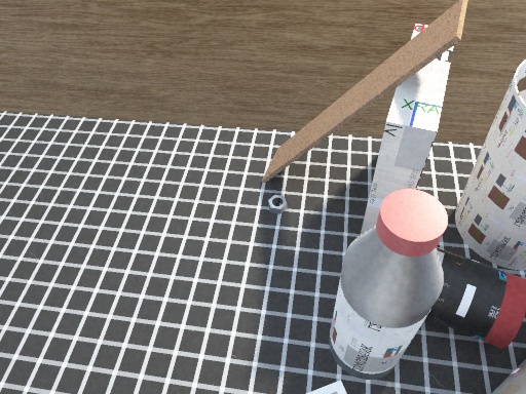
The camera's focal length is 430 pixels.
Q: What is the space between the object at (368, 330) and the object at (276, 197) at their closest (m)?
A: 0.113
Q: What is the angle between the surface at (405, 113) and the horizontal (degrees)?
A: 0
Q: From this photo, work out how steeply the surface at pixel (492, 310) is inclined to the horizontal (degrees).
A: 38
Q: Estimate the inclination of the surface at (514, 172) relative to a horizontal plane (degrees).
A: 88
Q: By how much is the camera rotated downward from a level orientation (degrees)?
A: 52
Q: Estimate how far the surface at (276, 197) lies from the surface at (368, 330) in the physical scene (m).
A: 0.190
